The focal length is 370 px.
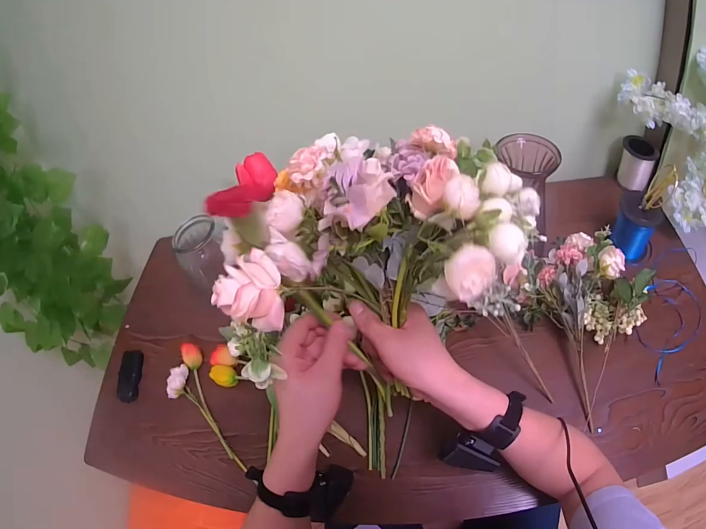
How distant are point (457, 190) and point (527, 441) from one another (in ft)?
0.88

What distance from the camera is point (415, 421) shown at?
46.9cm

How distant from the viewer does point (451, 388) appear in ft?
1.11

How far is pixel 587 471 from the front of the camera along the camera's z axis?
0.29 meters

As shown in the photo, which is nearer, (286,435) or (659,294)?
(286,435)

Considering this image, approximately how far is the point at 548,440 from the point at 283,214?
340mm

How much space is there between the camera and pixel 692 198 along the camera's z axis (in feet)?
1.47

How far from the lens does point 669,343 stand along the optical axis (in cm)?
42.0

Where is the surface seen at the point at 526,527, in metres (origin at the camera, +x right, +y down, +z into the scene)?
(0.282, 0.459, 0.466)

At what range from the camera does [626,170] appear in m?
0.61

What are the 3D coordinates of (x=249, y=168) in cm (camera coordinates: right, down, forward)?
(-9.5, -8.6, 32.3)

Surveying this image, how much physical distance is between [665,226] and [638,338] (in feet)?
0.89

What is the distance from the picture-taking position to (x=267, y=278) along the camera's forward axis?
0.823ft

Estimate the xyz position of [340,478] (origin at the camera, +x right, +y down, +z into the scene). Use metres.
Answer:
(-0.016, 0.236, 0.359)

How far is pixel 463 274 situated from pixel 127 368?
672mm

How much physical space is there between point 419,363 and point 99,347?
0.78m

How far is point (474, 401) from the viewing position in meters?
0.34

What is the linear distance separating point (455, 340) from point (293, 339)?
29.6 centimetres

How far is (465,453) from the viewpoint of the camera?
347mm
